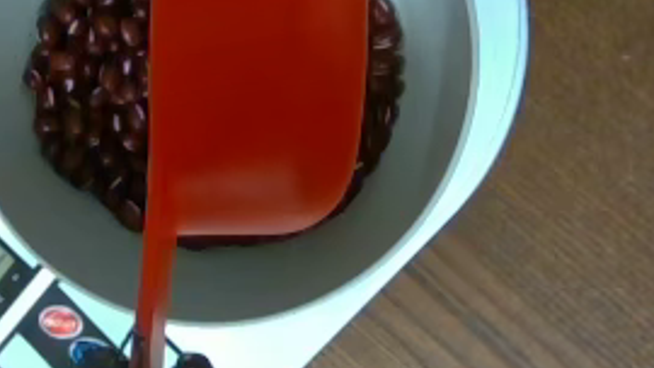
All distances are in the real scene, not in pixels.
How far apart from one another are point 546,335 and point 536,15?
0.316 feet

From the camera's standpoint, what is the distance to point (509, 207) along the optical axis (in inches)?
10.11

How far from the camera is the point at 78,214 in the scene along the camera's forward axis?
196mm

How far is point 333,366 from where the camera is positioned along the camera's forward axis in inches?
10.46

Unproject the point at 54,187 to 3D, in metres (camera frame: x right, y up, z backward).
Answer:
(-0.070, -0.001, -0.196)

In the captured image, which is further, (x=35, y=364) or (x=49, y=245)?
(x=35, y=364)

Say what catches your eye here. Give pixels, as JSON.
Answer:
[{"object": "red scoop", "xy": [255, 32]}]

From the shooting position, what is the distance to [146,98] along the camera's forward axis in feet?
0.677

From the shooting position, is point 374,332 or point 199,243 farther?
point 374,332

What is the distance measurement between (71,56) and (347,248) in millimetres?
87

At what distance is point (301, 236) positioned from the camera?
211mm

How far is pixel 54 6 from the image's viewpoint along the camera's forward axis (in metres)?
0.198

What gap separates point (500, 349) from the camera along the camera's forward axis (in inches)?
10.31

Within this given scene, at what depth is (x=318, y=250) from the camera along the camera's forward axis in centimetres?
19.8

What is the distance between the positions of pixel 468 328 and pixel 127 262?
11.6 cm

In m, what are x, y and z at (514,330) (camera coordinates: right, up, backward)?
(0.055, -0.044, -0.261)
